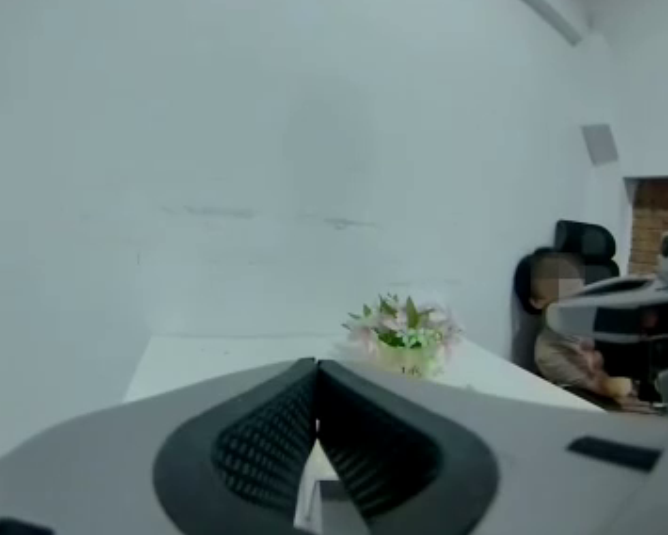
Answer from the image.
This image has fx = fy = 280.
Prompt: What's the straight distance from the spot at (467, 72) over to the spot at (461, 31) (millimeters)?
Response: roughly 155 millimeters

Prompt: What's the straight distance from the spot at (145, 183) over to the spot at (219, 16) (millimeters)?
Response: roughly 424 millimeters

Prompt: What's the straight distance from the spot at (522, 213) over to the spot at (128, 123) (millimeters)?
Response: roughly 1233 millimeters

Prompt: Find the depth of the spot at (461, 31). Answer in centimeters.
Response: roughly 70.1 centimeters

